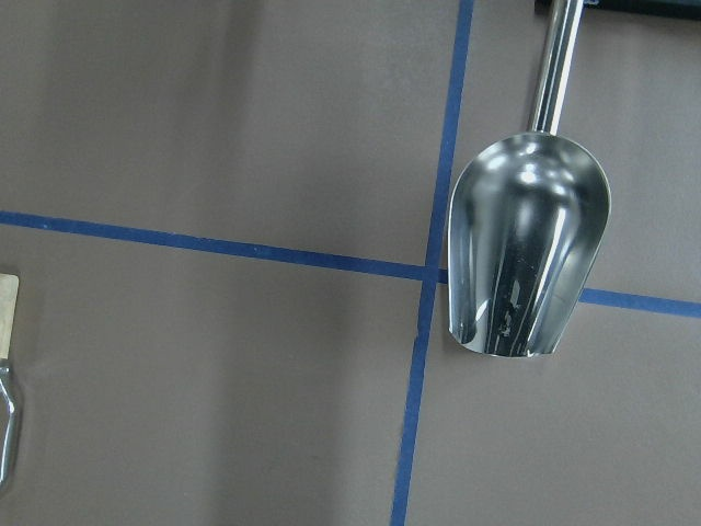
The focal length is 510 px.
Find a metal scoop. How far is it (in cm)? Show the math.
Position in the image: (531, 202)
Edges: (475, 158), (609, 202)
Size in the image = √((609 - 475)² + (202 - 158)²) = 141 px
Real size ≈ 8.6 cm
Distance from the camera = focal length × real size / size in the image = 510 × 8.6 / 141 = 31.1 cm
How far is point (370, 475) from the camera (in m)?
0.355
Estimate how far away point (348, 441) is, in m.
0.357
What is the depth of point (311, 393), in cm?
36.0
